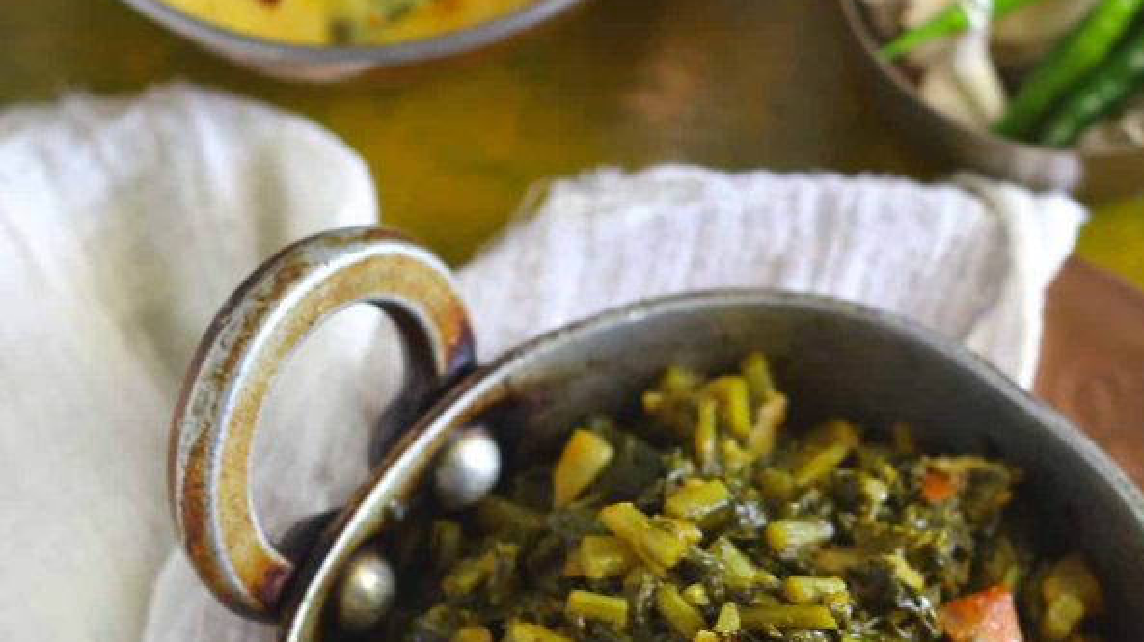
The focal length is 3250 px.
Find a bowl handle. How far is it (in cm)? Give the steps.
Pixel: (257, 369)
Endpoints: (186, 550), (400, 234)
Apparent size = sqrt((400 - 186)**2 + (550 - 234)**2) = 382 px
Actual size ~ 6.3 cm
Depth = focal length * actual size / apparent size = 3250 * 6.3 / 382 = 53.6 cm
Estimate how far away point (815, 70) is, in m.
0.697
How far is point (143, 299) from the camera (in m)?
0.645
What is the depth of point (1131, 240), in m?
0.677
